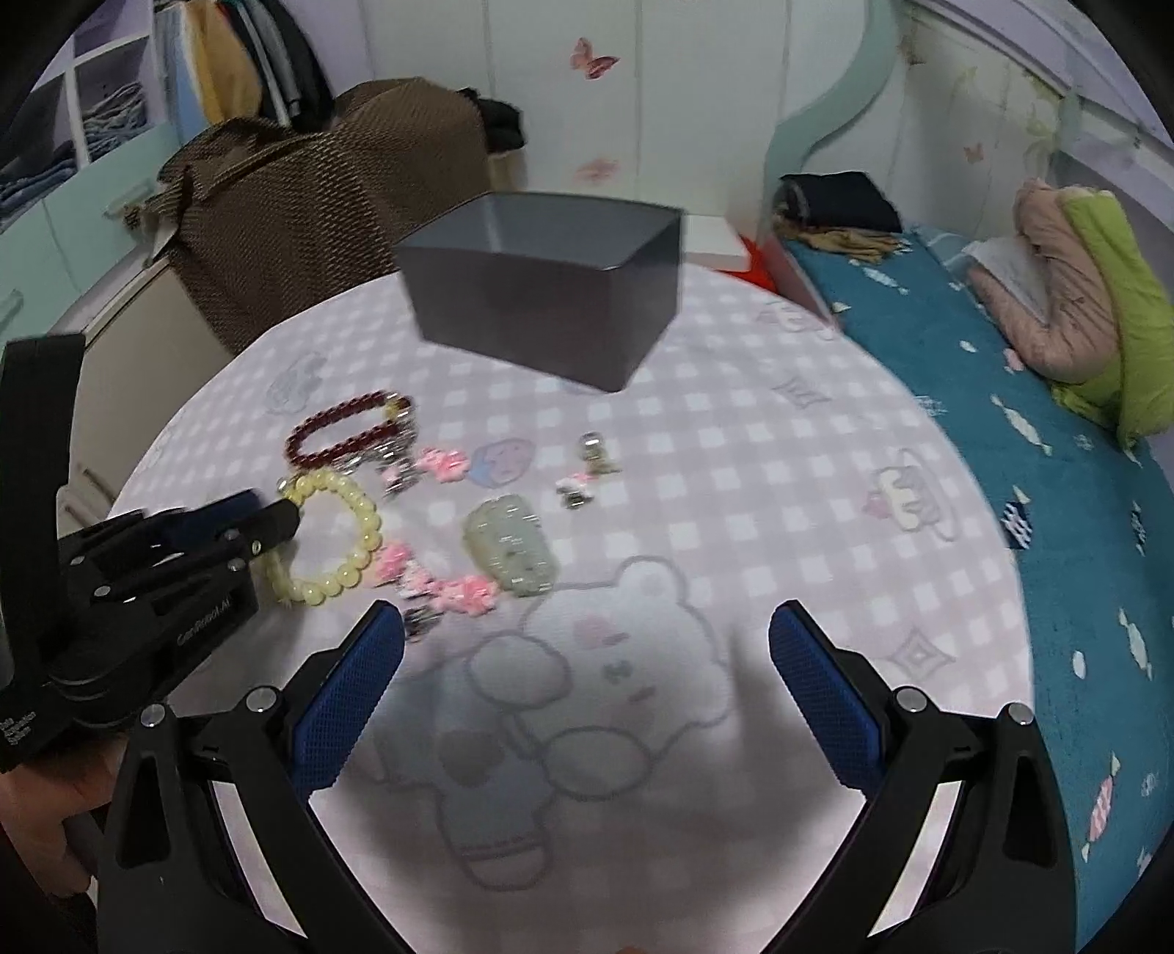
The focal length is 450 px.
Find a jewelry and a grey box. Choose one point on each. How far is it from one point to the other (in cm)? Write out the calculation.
Jewelry: pixel (505, 544), depth ≈ 16.7 cm
Grey box: pixel (543, 286), depth ≈ 19.0 cm
Gap across the image ≈ 11.1 cm
Depth gap = 19.0 − 16.7 = 2.3 cm
Straight-line distance = √(gap across the image² + depth gap²) = √(11.1² + 2.3²) = 11.3 cm
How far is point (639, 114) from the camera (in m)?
0.932
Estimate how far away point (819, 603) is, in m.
0.148
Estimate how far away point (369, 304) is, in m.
0.308
